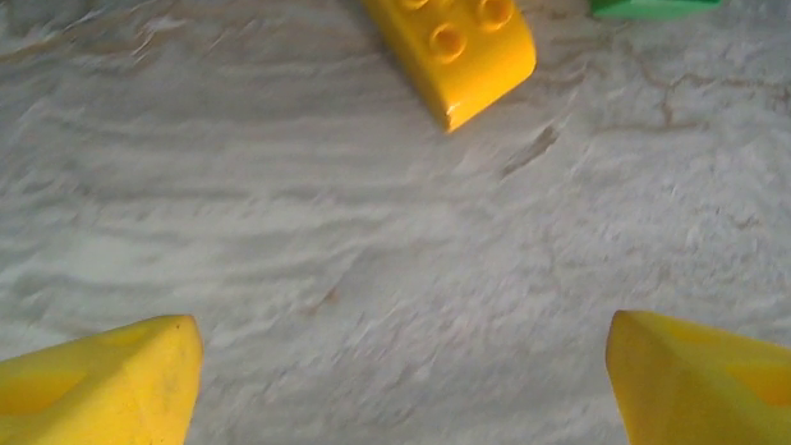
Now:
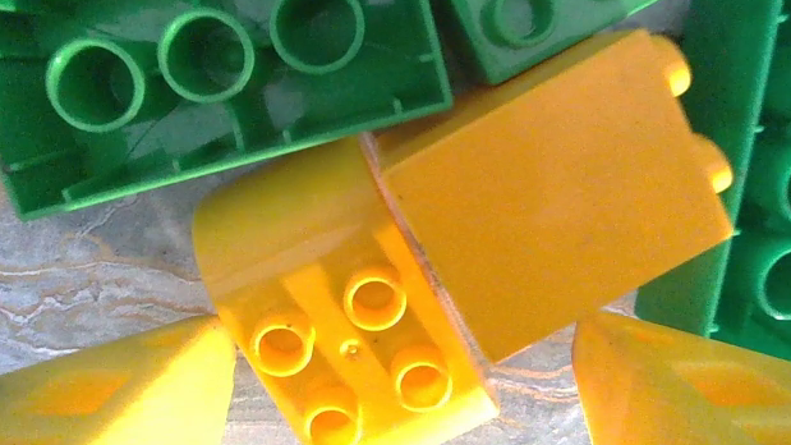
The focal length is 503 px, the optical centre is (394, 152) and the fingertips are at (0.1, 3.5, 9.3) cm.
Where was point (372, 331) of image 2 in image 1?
out of view
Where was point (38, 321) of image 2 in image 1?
[221, 45]
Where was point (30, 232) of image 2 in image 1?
out of view
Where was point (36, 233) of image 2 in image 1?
out of view
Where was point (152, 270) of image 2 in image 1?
[298, 3]
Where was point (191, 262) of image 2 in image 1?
out of view
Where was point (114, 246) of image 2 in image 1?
out of view
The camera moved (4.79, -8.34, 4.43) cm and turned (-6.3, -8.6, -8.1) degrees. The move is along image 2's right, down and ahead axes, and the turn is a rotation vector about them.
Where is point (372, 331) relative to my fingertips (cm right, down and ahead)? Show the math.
In image 1: out of view, so can't triangulate
Estimated depth ≈ 7.9 cm
Right of the camera = (x - centre x) * depth / focal length = (372 - 394) * 7.9 / 503 = -0.3 cm
Down from the camera = (y - centre y) * depth / focal length = (331 - 152) * 7.9 / 503 = 2.8 cm
Offset = (right, down, depth) - fingertips = (-0.3, 2.8, 7.9) - (0.1, 3.5, 9.3) = (-0.4, -0.7, -1.4) cm
Is that point where the fingertips would close? maybe
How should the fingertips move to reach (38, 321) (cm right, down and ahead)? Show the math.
In image 1: (221, 45)
Lens distortion: small
With the camera's turn undone = (221, 45) rotated by (6.3, 8.6, 8.1) degrees = (318, -27)
Parallax in y = -27 - 321 = -348 px
Pixels from centre = -27 - 152 = -179 px
Depth = (focal length * move down - pixels from centre * move ahead) / parallax = (503 * (-8.34) - (-179) * 4.43) / (-348) = (-4195.02 - (-792.97)) / (-348) = -3402.05 / (-348) = 9.8 cm
Right of the camera = (x - centre x) * depth / focal length = (38 - 394) * 9.8 / 503 = -6.9 cm
Down from the camera = (y - centre y) * depth / focal length = (321 - 152) * 9.8 / 503 = 3.3 cm
Offset = (right, down, depth) - fingertips = (-6.9, 3.3, 9.8) - (0.1, 3.5, 9.3) = (-7.0, -0.2, 0.5) cm
Is that point where the fingertips would close? no
